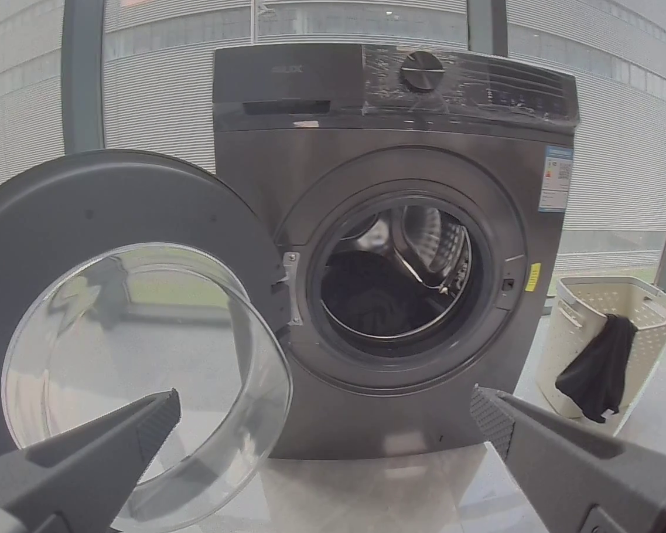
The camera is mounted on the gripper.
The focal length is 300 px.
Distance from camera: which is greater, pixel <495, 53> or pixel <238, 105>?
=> Pixel <495, 53>.
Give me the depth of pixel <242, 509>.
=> About 21.4 inches.
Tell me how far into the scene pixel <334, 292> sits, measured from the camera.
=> About 27.9 inches.
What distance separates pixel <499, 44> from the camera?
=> About 30.5 inches.
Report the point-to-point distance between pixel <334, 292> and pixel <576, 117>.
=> About 23.5 inches.
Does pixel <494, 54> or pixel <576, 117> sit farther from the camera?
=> Pixel <494, 54>.
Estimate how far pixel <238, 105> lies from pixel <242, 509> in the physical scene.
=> About 30.3 inches.
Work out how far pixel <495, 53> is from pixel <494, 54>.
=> About 0.1 inches.
